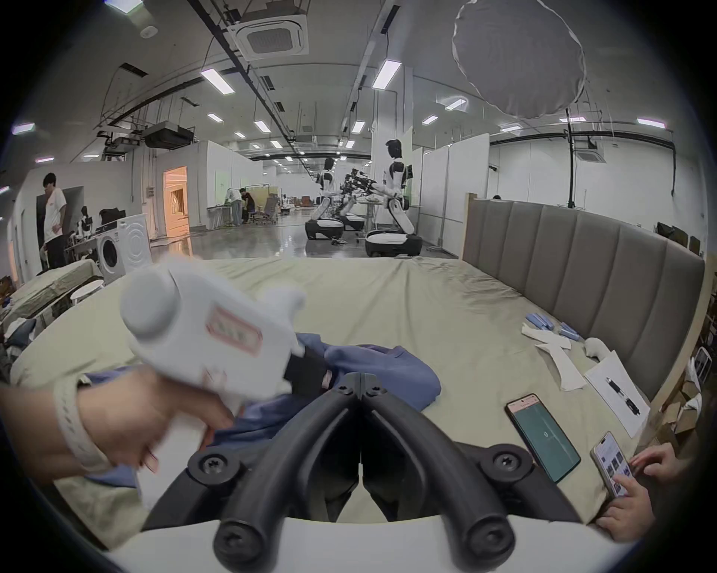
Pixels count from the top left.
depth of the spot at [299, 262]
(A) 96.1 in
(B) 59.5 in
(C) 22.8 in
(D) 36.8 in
D

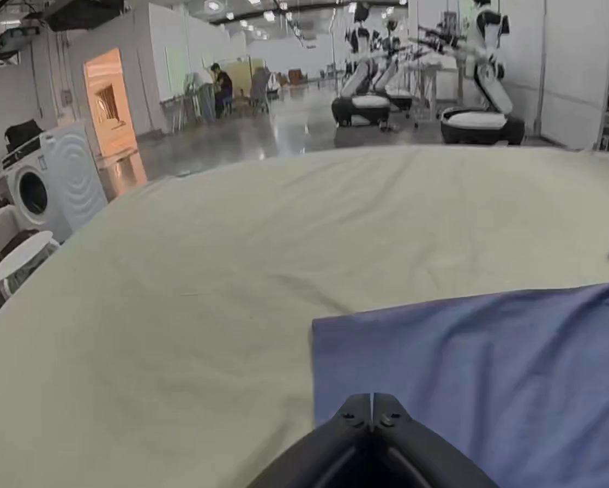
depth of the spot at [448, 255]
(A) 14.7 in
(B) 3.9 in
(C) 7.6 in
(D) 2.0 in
A

